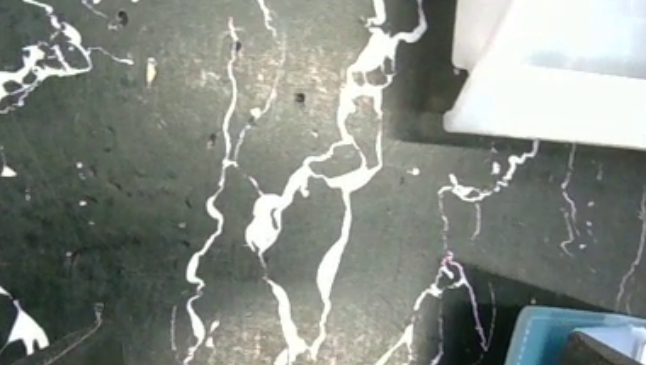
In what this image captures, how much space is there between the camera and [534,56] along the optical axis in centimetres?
27.7

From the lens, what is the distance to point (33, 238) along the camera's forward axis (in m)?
0.24

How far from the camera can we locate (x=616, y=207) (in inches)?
11.36

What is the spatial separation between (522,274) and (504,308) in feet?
0.05

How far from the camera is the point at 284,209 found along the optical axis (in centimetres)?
26.1

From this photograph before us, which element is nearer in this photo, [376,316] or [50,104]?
[50,104]

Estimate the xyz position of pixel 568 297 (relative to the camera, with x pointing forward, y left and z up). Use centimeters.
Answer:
(28.5, -9.8, -4.6)

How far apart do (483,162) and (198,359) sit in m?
0.13

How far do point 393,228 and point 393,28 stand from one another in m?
0.07

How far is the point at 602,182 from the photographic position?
28.7 cm

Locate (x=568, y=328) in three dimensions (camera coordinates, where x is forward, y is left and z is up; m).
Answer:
(0.247, -0.085, -0.050)

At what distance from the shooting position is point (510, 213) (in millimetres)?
279

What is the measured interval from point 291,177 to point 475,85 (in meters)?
0.07

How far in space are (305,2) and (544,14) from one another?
90mm

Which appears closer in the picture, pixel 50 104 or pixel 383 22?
pixel 50 104

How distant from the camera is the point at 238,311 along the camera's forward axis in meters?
0.26

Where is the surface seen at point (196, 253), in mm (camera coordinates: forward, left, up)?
(254, 43, -25)

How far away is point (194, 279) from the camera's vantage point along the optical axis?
0.26m

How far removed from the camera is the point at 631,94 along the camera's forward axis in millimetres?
237

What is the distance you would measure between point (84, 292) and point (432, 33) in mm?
152

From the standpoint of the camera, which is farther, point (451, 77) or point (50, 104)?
point (451, 77)
